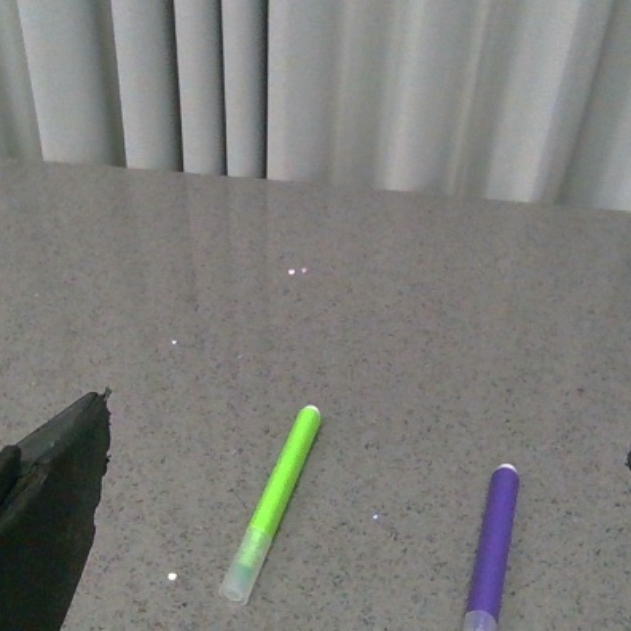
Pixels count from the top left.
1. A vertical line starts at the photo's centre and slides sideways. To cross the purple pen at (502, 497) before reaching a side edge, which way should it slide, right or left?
right
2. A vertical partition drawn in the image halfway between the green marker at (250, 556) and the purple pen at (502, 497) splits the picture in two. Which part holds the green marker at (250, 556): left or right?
left
